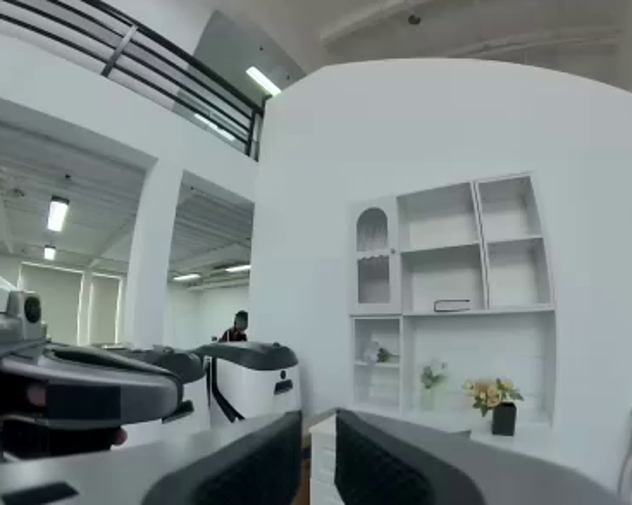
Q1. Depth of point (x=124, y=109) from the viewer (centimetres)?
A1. 157.6 cm.

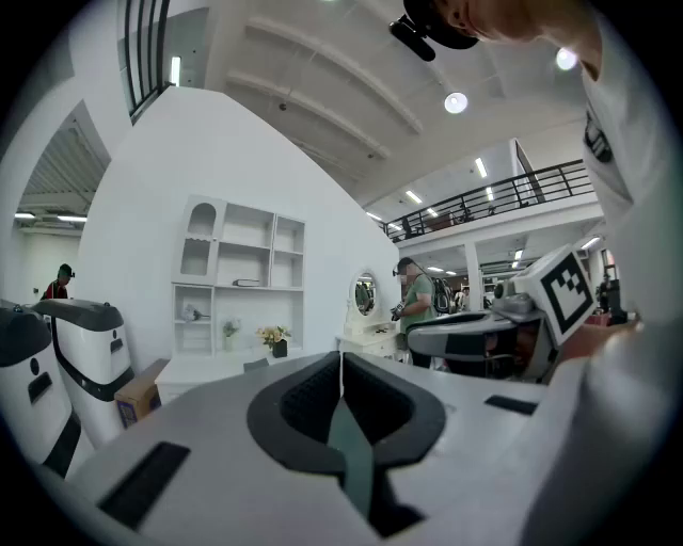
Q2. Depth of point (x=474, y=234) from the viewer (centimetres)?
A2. 330.9 cm.

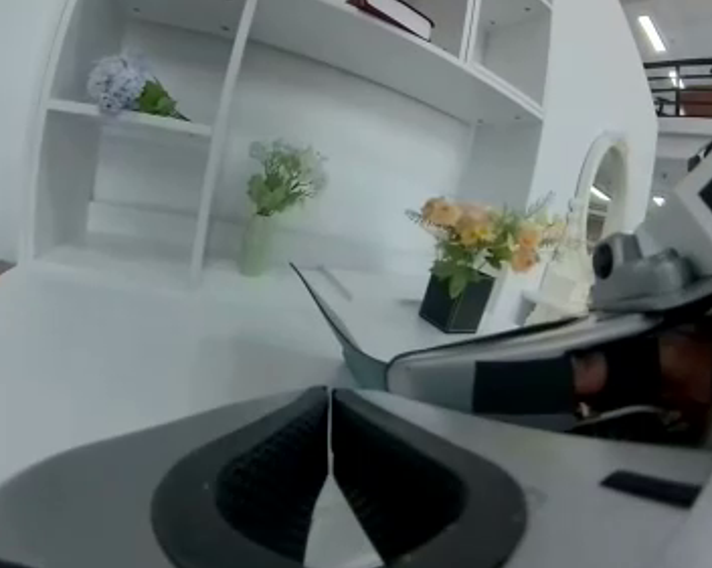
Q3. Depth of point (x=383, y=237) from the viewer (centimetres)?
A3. 85.1 cm.

